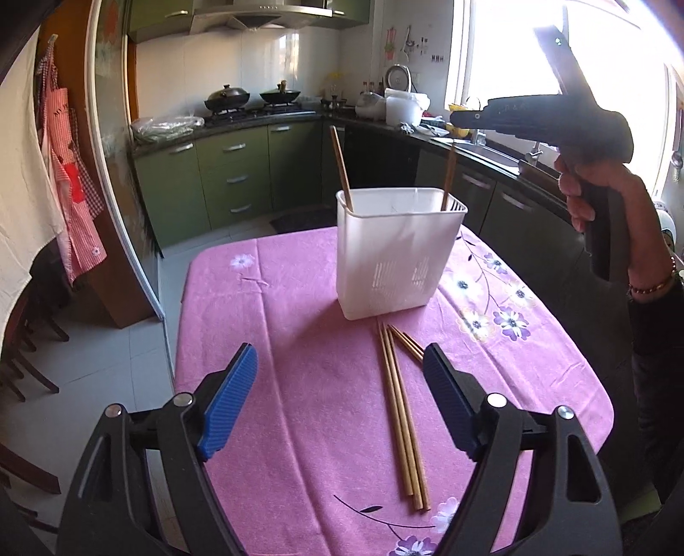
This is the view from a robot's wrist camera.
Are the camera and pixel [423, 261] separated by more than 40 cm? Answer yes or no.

No

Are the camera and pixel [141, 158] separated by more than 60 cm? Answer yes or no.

Yes

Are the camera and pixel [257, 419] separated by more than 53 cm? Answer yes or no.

No

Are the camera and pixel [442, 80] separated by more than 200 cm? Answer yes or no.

No

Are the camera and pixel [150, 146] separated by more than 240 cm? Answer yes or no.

No

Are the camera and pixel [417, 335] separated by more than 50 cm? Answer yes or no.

No

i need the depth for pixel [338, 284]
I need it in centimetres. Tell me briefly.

Approximately 33.8 cm.

